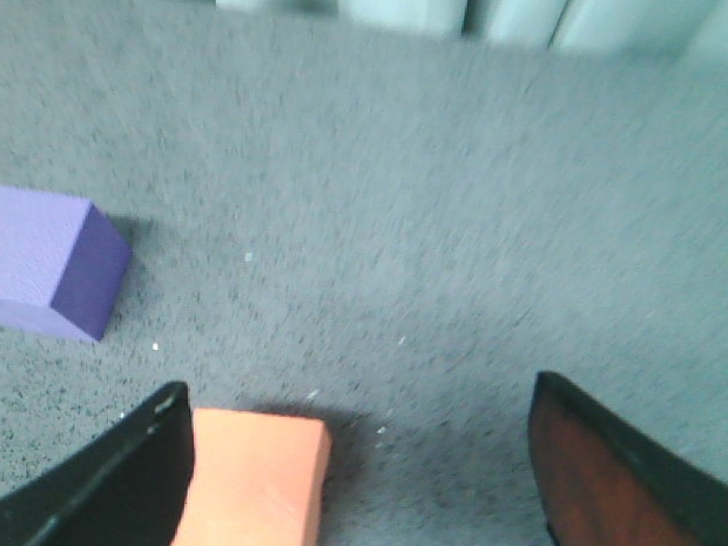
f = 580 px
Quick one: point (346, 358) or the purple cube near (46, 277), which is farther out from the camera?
Point (346, 358).
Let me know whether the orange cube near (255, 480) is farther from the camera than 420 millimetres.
No
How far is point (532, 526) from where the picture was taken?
Approximately 298 millimetres.
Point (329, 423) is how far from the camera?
That's 318 millimetres.
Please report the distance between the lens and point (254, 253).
That's 359 millimetres.
